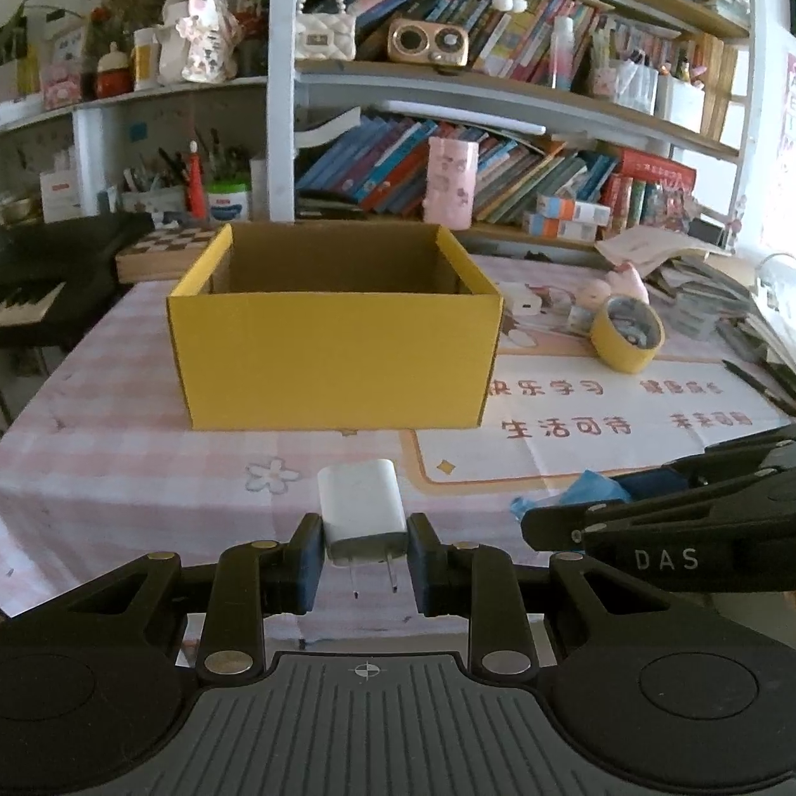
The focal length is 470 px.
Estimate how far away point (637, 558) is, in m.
0.108
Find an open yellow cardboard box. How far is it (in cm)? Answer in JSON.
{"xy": [331, 346], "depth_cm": 33.4}
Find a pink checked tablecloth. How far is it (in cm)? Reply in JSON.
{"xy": [113, 479], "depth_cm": 31.8}
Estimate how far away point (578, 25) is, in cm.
60.9
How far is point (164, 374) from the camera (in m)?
0.438
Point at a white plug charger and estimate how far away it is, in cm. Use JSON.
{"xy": [362, 511], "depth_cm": 14.4}
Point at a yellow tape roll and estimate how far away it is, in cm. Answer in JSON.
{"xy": [627, 334], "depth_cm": 48.1}
